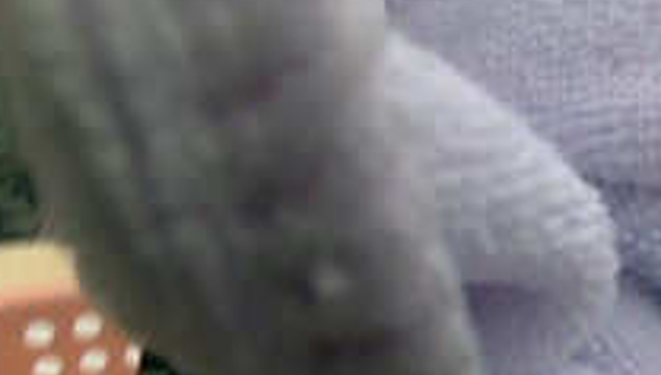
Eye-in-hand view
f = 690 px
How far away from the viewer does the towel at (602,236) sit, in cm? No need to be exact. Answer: 6 cm or so.
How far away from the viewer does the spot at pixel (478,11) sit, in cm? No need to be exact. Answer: 7 cm or so.
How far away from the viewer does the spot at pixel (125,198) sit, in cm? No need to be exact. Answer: 5 cm or so.
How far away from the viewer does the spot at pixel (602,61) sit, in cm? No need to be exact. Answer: 6 cm or so.
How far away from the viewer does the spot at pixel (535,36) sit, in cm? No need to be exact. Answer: 6 cm or so.
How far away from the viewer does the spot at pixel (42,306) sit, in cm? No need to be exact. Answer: 25 cm or so.
